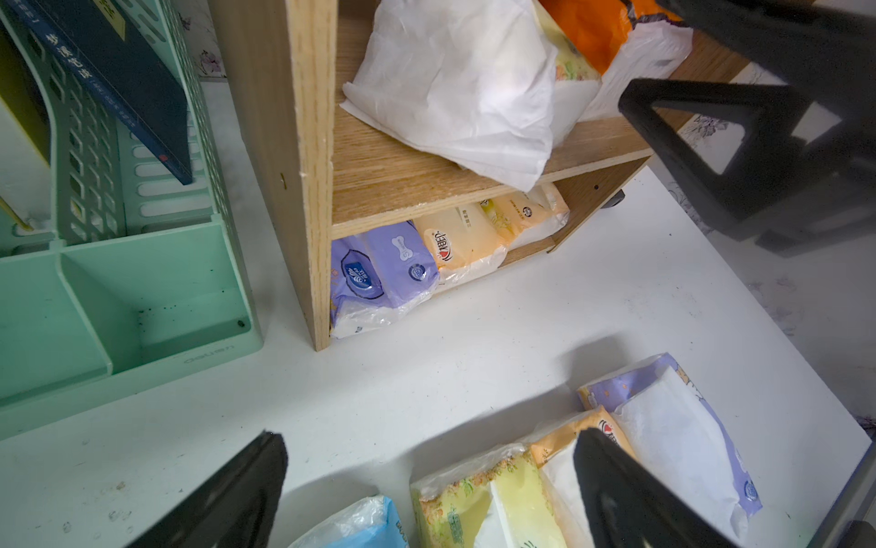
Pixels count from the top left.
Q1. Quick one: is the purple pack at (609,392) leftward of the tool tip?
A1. No

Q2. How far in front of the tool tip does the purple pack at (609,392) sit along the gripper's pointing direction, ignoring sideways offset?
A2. The purple pack at (609,392): 147 mm.

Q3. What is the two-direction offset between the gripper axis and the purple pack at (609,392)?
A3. Shift 167 mm right and 140 mm down.

